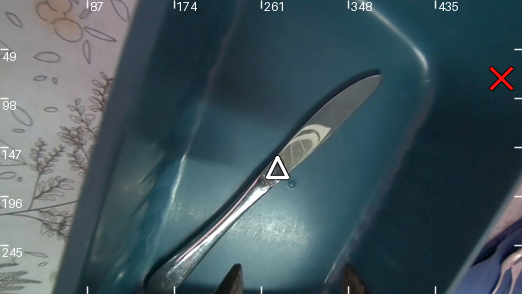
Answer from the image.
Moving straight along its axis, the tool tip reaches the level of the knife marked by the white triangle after 5.7 centimeters.
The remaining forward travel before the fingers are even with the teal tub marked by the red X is 5.4 centimeters.
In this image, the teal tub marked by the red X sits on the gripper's right.
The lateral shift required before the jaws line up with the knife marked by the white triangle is 0.9 centimeters to the left.
